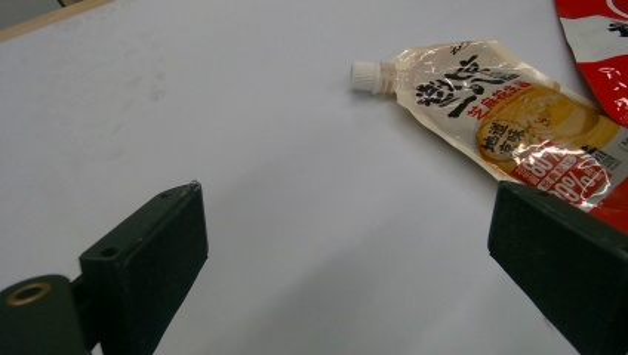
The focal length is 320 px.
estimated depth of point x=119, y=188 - 18.8 cm.
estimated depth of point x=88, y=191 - 18.9 cm.
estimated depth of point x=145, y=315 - 6.6 cm.
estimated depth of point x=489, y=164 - 16.1 cm.
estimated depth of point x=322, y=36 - 25.6 cm.
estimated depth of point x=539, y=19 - 23.9 cm.
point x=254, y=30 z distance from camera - 27.1 cm.
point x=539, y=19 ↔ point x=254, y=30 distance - 22.3 cm.
